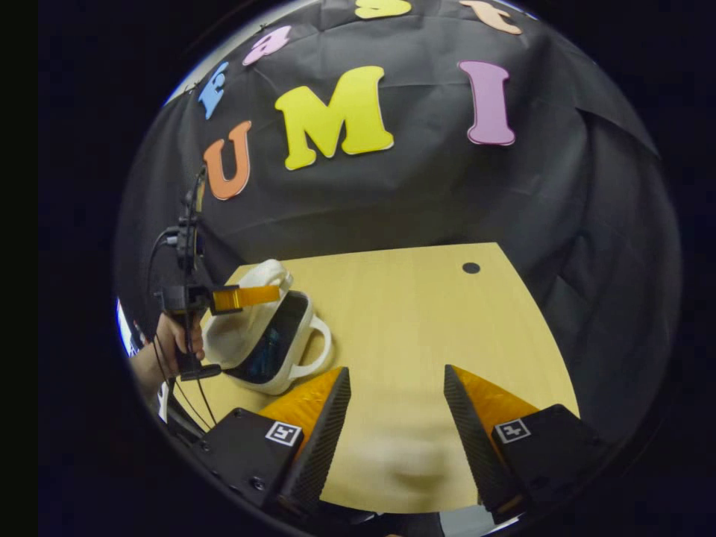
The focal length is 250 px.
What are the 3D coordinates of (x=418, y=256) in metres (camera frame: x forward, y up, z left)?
(0.724, 0.042, -0.191)

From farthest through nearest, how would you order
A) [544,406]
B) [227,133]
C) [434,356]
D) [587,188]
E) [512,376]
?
[227,133]
[587,188]
[434,356]
[512,376]
[544,406]

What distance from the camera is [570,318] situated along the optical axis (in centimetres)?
70.7

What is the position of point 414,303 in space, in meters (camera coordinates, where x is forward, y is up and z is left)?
(0.561, -0.097, -0.137)

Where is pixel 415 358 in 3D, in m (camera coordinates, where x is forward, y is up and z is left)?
(0.429, -0.205, -0.110)

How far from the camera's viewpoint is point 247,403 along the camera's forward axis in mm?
408

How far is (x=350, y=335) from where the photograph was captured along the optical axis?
1.723 ft

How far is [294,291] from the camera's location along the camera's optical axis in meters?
0.594

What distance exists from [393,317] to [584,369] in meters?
0.993

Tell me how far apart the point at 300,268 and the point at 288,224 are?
189 millimetres

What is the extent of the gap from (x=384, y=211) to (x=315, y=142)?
336 millimetres

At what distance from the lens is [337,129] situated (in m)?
0.576

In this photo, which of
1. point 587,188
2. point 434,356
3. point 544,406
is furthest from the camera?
point 587,188

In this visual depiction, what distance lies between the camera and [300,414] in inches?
3.69

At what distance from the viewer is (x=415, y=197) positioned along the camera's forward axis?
658mm

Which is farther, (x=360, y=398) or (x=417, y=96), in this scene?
(x=417, y=96)

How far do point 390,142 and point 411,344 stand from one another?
1.941ft

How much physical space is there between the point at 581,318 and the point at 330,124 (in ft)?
4.200

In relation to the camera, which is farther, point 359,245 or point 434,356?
point 359,245

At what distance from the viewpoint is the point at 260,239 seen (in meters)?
0.901

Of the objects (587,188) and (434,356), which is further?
(587,188)

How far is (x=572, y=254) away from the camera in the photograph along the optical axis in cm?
66.5

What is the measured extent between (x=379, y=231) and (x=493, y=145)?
19.01 inches
